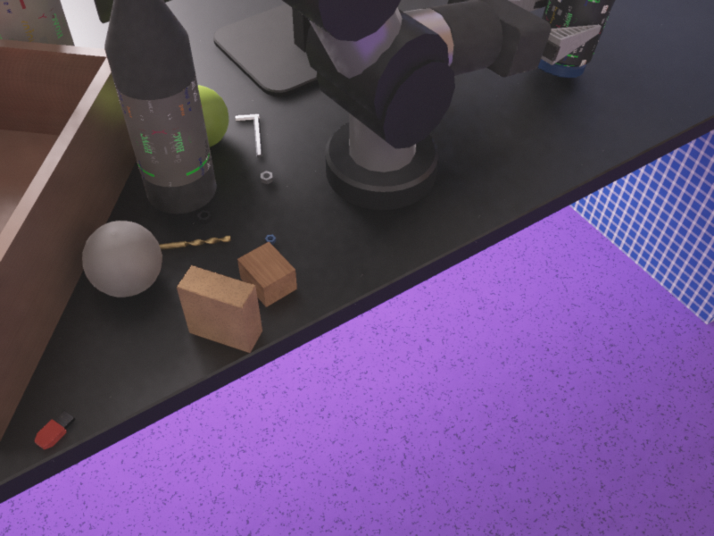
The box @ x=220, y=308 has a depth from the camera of 64.0 cm.
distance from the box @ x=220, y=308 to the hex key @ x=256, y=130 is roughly 30.5 cm
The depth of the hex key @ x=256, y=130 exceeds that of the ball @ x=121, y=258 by 20.3 cm.
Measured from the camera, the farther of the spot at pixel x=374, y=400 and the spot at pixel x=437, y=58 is the spot at pixel x=374, y=400.
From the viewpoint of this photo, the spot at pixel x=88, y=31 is 100.9 cm away.
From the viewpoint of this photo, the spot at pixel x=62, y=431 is 62.2 cm away.
